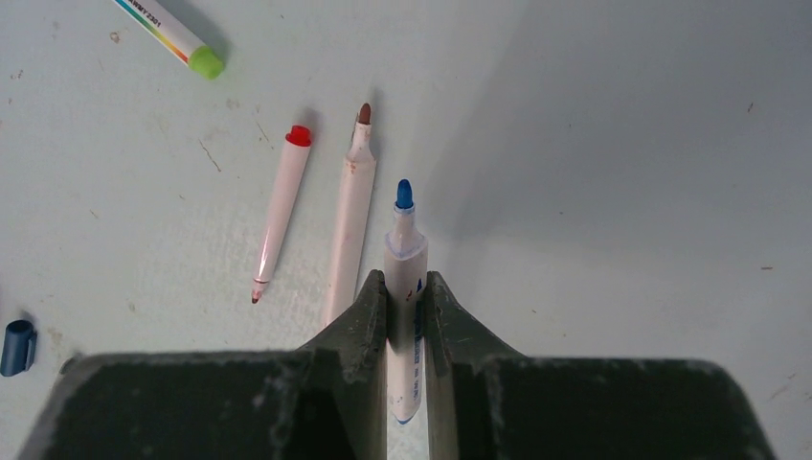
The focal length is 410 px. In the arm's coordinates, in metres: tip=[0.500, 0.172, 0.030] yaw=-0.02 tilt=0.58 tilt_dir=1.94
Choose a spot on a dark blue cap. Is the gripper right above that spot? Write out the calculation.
Dark blue cap: pixel (21, 334)
Where the gripper would land: (420, 256)
Gap right in the image ≈ -0.238 m
Gap up in the image ≈ -0.070 m
Image right, in the arm's axes = (cos(yaw), sin(yaw)) = (cos(-0.02), sin(-0.02)) = (1.000, -0.020)
Image up, in the arm's axes = (-sin(yaw), cos(yaw)) = (0.020, 1.000)
Move = gap right × image right + gap up × image up = -0.238 × (1.000, -0.020) + (-0.070) × (0.020, 1.000) = (-0.239, -0.065) m
New position = tip + move = (0.500, 0.172) + (-0.239, -0.065) = (0.261, 0.107) m
Distance to move = √((-0.239)² + (-0.065)²) = 0.248 m
Lined up (within 0.02 m)? 0.248 ≥ 0.02, so no
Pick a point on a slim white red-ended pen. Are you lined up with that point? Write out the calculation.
Slim white red-ended pen: pixel (297, 139)
Where the gripper would land: (420, 256)
Gap right in the image ≈ -0.045 m
Gap up in the image ≈ 0.047 m
Image right, in the arm's axes = (cos(yaw), sin(yaw)) = (cos(-0.02), sin(-0.02)) = (1.000, -0.020)
Image up, in the arm's axes = (-sin(yaw), cos(yaw)) = (0.020, 1.000)
Move = gap right × image right + gap up × image up = -0.045 × (1.000, -0.020) + 0.047 × (0.020, 1.000) = (-0.044, 0.048) m
New position = tip + move = (0.500, 0.172) + (-0.044, 0.048) = (0.456, 0.220) m
Distance to move = √((-0.044)² + 0.048²) = 0.065 m
Lined up (within 0.02 m)? 0.065 ≥ 0.02, so no
